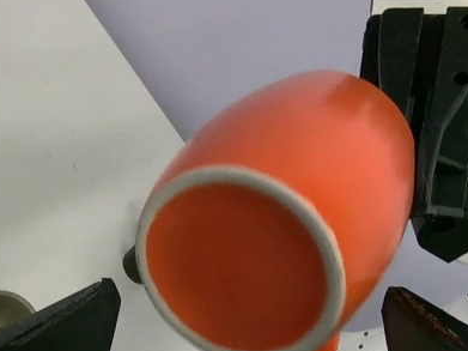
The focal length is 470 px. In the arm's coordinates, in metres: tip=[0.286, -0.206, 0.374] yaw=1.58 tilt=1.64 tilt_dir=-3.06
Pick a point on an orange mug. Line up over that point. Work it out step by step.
Orange mug: pixel (273, 223)
Going straight down, the gripper lands at: (248, 293)
Error right in the picture ≈ -0.027 m (measured parallel to the ground, though from here the point appears right of the landing spot)
Error up in the picture ≈ -0.014 m (measured parallel to the ground, though from here the point appears above the landing spot)
Picture right, in the arm's axes = (cos(yaw), sin(yaw)) = (cos(1.58), sin(1.58)) = (-0.009, 1.000)
Picture up, in the arm's axes = (-sin(yaw), cos(yaw)) = (-1.000, -0.009)
Move = error right · picture right + error up · picture up = -0.027 · (-0.009, 1.000) + (-0.014) · (-1.000, -0.009) = (0.014, -0.027) m
New position = tip + move = (0.286, -0.206) + (0.014, -0.027) = (0.300, -0.233) m
Length of the move = √(0.014² + (-0.027)²) = 0.030 m
Lined up before the move (within 0.02 m)? 0.030 ≥ 0.02, so no
